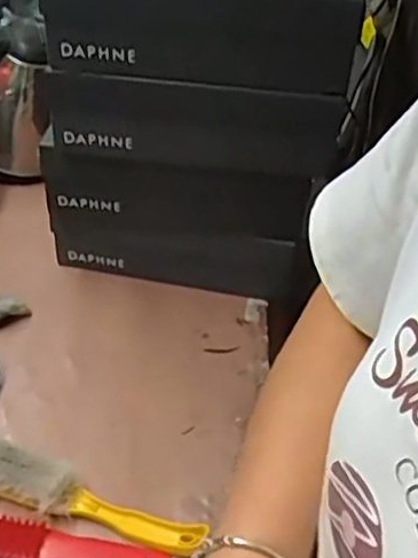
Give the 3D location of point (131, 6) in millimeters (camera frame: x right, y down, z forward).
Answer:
(-70, -244, 673)

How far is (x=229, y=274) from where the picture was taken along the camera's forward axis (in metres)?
0.898

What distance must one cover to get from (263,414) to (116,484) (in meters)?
0.337

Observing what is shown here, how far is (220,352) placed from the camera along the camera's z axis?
0.852 m

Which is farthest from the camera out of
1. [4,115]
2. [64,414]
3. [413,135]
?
[4,115]

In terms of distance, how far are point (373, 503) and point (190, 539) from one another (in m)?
0.414

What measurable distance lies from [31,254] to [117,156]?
8.55 inches

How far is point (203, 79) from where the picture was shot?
27.84 inches

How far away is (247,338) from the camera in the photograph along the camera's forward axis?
2.840 ft

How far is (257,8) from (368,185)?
391 millimetres

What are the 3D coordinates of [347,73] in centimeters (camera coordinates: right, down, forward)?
(13.3, -19.7, 72.7)

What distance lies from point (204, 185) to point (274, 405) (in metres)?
0.443

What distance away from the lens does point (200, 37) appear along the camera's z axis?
2.277 feet

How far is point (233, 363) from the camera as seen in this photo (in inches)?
33.11

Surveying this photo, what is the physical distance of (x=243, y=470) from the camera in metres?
0.390

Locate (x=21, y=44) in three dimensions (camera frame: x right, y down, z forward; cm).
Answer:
(-24.3, -30.4, 97.1)

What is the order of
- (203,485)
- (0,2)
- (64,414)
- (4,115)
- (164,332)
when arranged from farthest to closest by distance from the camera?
(0,2) > (4,115) > (164,332) > (64,414) > (203,485)

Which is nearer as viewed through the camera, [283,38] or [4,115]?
[283,38]

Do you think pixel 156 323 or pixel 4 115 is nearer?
pixel 156 323

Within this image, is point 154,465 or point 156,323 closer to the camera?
point 154,465

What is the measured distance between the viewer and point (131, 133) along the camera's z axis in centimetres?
77.8

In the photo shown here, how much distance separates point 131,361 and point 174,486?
0.180 metres

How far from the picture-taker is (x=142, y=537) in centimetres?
66.6
